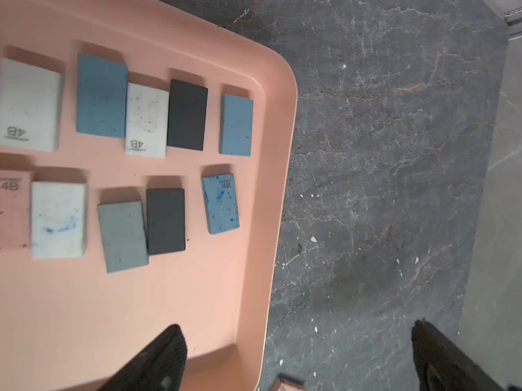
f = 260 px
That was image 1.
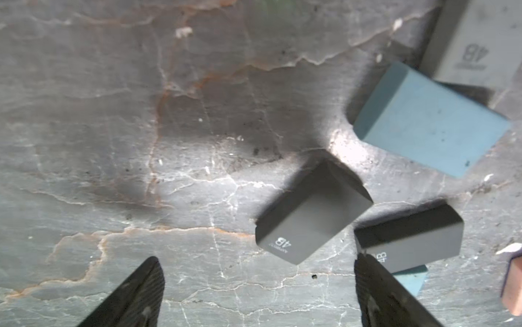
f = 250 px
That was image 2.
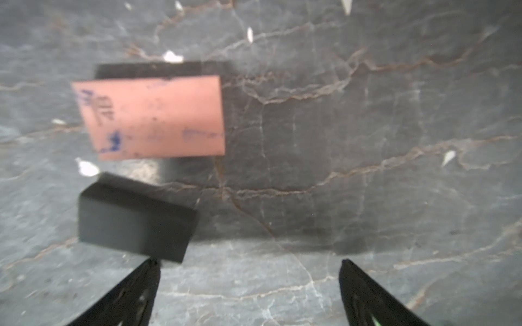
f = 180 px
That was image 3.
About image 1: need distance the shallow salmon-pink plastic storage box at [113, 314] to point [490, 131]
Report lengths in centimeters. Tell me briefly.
About 58 cm apart.
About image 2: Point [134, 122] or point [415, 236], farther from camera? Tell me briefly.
Probably point [415, 236].
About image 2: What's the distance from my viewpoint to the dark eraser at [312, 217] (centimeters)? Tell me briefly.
Its depth is about 10 cm.
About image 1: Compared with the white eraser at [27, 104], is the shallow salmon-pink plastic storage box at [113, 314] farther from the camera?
yes
